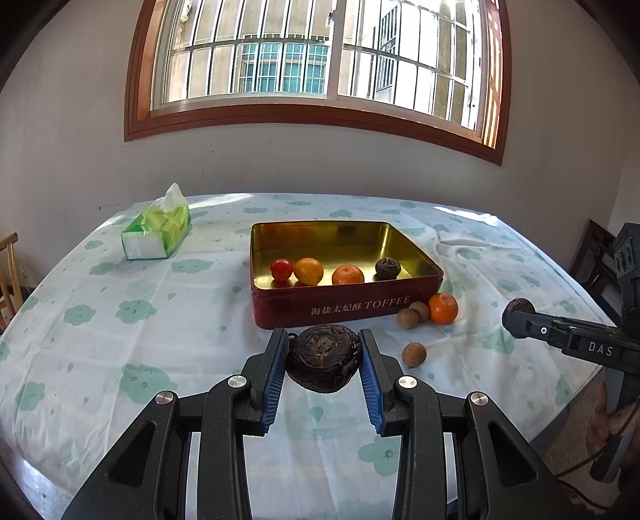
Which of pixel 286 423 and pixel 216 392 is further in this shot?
pixel 286 423

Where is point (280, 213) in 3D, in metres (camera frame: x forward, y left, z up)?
(0.559, 0.095, 0.134)

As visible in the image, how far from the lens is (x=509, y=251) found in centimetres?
52.4

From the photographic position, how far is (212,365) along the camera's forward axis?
0.204 m

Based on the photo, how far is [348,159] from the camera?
771 millimetres

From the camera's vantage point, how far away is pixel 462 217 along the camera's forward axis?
71.5cm

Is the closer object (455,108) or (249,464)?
(249,464)

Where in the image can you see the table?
(100, 320)

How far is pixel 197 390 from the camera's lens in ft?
0.584

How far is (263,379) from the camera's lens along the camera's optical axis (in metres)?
0.080

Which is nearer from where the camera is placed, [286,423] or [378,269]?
[286,423]

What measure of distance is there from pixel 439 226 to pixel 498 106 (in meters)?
0.735

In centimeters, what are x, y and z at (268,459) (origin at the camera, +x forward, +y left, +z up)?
(13.8, 3.8, -13.8)

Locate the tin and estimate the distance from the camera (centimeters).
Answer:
(348, 308), 26.4 centimeters

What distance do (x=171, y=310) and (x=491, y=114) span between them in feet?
4.171

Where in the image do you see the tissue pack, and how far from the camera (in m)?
[157, 230], 0.329 m

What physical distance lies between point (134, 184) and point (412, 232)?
950 mm

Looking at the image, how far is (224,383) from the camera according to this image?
0.248 ft

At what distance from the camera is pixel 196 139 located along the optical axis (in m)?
0.658

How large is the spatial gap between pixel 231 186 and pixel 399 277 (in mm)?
652
